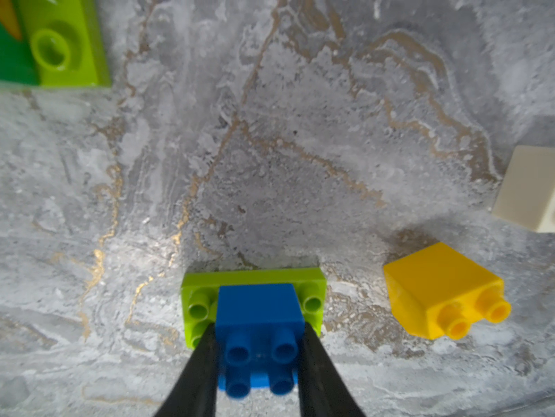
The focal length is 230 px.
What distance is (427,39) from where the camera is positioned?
9.0 centimetres

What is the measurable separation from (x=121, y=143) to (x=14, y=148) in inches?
1.42

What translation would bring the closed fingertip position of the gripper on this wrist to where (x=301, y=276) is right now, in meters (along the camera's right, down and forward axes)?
(0.017, -0.021, 0.009)

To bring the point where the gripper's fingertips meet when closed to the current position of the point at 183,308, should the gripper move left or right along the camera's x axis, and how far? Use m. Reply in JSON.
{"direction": "left", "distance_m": 0.033}

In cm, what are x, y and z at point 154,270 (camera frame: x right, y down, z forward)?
(-5.5, 2.5, 10.0)

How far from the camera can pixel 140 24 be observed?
72 millimetres

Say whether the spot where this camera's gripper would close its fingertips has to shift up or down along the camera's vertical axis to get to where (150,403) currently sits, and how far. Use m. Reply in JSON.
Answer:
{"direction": "down", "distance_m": 0.051}

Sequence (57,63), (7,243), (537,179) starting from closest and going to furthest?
1. (57,63)
2. (7,243)
3. (537,179)

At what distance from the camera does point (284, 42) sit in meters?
0.081

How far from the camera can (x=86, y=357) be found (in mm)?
108

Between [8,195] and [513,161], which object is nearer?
[8,195]

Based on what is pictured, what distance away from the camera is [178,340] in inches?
4.51

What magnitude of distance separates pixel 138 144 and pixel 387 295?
13.6 cm

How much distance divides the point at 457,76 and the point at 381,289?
0.311ft

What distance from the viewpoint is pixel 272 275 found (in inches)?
4.12

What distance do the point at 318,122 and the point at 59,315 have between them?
137 mm

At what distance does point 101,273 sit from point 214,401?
0.067m

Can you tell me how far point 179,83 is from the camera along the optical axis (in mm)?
79

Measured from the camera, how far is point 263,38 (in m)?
0.080

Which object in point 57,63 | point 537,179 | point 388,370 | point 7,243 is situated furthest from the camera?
point 388,370

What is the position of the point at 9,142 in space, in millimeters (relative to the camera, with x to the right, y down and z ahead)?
(-94, -21, 74)

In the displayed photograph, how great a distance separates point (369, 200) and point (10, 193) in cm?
14.3

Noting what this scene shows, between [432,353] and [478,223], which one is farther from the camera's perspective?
[432,353]

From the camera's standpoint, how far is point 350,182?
0.104 meters

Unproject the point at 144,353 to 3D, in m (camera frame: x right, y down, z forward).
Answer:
(-0.067, 0.067, 0.113)

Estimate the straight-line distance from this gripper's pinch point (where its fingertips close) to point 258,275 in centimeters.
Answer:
2.3

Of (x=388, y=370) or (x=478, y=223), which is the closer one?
(x=478, y=223)
